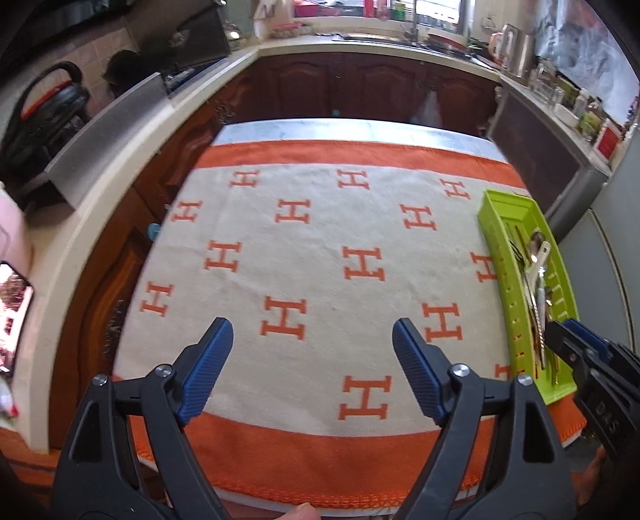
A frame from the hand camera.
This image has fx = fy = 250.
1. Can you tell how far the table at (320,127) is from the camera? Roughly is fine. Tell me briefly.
Estimated at 468 millimeters.
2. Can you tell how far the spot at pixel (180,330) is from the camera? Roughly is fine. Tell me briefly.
Estimated at 244 millimeters.
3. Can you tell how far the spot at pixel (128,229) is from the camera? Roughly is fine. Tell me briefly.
Estimated at 344 millimeters.
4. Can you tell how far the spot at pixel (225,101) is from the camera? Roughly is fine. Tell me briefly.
Estimated at 620 millimeters.
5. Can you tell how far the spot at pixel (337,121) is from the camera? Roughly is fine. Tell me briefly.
Estimated at 479 millimeters.
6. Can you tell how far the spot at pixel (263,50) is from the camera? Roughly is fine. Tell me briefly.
Estimated at 731 millimeters.
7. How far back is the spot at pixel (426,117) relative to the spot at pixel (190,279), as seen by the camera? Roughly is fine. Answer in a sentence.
I'd say 602 millimeters.
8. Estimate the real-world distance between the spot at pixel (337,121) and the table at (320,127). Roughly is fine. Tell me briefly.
approx 46 millimeters
